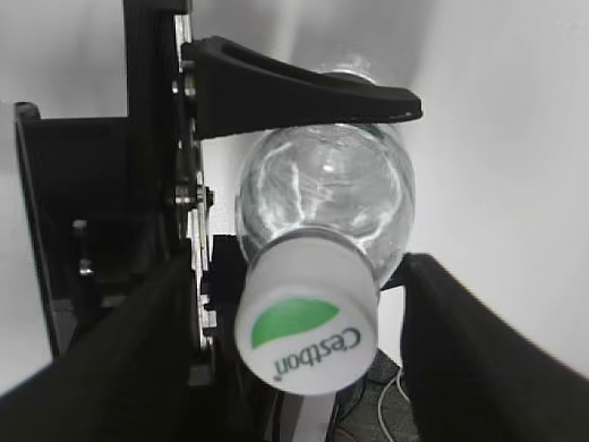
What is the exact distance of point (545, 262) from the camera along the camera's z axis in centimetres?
29.7

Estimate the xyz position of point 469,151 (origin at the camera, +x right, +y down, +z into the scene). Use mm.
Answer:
(88, -35, 277)

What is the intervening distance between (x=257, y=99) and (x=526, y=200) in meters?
0.184

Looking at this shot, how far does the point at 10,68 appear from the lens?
0.283 m

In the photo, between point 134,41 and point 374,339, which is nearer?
point 374,339

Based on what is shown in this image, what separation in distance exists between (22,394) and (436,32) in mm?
234

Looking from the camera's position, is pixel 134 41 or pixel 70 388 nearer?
pixel 70 388

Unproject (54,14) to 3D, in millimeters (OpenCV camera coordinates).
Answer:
(-117, -101, 269)

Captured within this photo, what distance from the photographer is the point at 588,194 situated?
0.279 m

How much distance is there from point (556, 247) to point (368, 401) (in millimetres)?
1024

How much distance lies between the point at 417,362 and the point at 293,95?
83mm

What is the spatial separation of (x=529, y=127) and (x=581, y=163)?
3.2 centimetres

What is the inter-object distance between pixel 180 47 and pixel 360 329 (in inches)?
3.86

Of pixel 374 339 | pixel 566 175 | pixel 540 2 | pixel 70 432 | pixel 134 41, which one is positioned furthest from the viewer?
pixel 566 175

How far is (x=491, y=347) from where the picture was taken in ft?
0.271

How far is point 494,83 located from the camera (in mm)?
261

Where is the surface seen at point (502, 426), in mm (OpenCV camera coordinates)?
(24, 24, 67)

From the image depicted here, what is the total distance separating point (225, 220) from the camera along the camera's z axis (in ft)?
1.011

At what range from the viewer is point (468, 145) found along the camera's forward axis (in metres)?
0.276

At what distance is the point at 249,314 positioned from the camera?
115 millimetres

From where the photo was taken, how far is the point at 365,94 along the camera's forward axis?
0.541 feet

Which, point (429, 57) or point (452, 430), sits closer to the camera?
point (452, 430)

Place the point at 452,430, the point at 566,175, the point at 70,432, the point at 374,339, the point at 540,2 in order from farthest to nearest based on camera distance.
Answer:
1. the point at 566,175
2. the point at 540,2
3. the point at 374,339
4. the point at 452,430
5. the point at 70,432
